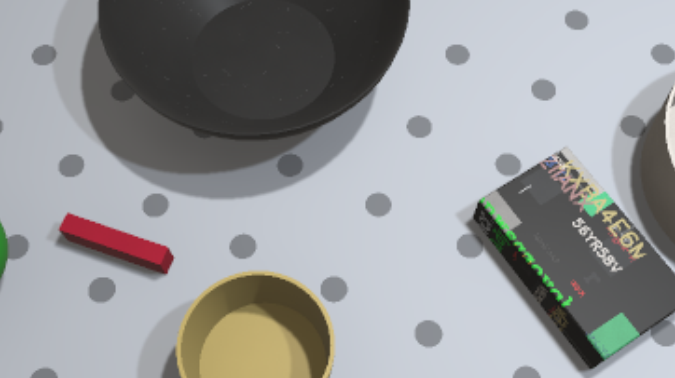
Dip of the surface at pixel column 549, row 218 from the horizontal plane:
0 deg
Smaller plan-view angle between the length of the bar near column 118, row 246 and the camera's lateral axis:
20 deg
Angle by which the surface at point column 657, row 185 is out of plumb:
5 deg
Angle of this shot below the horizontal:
64 deg
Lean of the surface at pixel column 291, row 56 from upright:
90 deg
